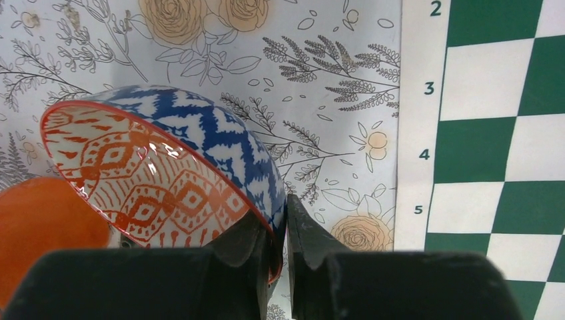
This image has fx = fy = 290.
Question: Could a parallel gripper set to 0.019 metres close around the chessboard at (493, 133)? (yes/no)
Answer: no

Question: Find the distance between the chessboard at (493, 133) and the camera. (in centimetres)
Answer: 15.1 centimetres

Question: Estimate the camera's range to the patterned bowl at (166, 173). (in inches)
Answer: 6.4 inches

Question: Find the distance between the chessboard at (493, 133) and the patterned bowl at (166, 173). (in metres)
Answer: 0.180 metres

